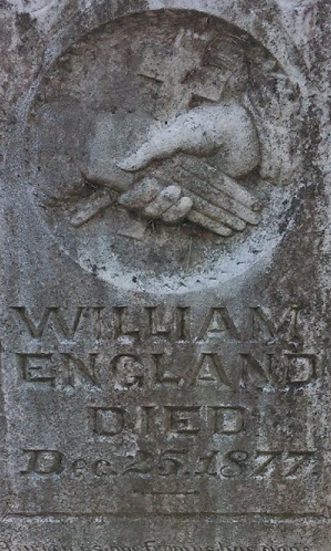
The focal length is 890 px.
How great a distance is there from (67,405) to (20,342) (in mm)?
187

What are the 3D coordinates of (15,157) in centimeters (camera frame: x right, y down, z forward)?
(-31, -24, 186)

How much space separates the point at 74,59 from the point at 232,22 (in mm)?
318

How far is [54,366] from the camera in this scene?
6.59 feet

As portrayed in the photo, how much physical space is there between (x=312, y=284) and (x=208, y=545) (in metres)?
0.72

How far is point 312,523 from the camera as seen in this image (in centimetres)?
214

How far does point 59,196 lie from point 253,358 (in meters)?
0.56

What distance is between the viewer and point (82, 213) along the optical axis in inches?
74.7

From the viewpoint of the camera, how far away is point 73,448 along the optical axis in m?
2.07

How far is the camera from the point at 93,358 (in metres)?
2.00

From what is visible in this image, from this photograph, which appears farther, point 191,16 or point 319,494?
point 319,494

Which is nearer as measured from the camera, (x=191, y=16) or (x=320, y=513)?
(x=191, y=16)

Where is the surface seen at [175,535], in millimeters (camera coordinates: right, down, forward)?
(26, 647, 2161)

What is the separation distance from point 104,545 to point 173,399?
44cm

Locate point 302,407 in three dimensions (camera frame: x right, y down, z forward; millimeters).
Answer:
(317, 306, 2048)

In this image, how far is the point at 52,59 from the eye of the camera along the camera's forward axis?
1.80 metres

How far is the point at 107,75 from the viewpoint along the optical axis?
183 cm

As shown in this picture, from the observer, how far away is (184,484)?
2112 mm

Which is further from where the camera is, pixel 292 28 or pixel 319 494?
pixel 319 494

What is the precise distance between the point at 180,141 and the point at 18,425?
0.75 metres

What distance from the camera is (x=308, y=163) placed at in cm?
187
